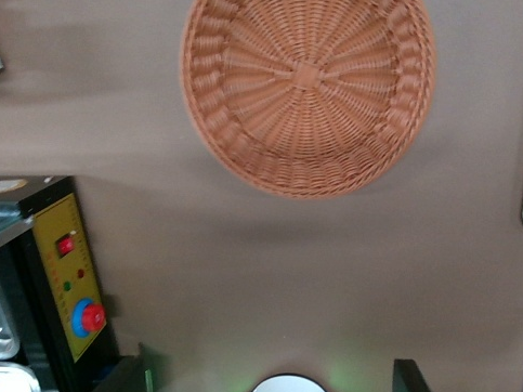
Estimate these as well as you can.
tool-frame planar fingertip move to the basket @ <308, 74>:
1.9 cm right, 18.4 cm up
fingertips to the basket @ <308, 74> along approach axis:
38.9 cm
